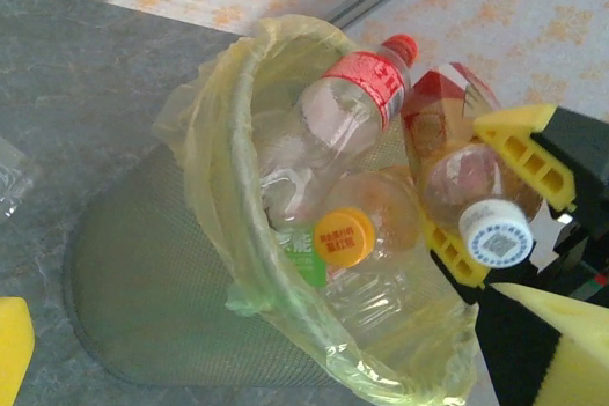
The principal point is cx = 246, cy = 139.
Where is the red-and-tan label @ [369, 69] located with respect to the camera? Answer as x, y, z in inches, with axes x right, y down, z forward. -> (3.4, -1.9, 12.5)
